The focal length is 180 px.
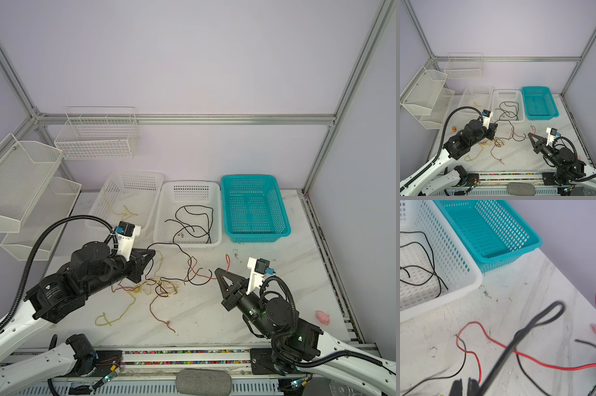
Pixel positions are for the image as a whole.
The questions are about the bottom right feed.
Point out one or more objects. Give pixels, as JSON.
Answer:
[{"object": "black cable", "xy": [514, 340]}]

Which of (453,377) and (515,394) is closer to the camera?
(453,377)

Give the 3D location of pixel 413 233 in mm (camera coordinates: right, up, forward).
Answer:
(-248, 177, 487)

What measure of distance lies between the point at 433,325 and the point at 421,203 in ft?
1.033

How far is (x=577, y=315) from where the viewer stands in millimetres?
632

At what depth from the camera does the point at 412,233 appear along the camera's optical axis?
0.485m

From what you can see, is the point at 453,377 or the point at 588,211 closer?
the point at 453,377

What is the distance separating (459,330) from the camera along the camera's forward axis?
41.4 centimetres

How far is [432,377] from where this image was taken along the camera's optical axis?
0.338m

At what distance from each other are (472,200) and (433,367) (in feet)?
1.903

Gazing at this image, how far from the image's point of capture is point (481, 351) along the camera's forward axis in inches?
16.30

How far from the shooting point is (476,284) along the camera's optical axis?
367 mm

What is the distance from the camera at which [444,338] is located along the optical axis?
15.26 inches

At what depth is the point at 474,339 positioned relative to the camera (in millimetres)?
421

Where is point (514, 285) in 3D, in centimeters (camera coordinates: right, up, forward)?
(4.4, 3.7, 57.4)

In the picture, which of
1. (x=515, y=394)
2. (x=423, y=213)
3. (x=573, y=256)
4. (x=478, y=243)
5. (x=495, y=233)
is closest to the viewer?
(x=515, y=394)

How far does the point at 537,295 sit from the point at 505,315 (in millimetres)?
151

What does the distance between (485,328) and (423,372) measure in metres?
0.173
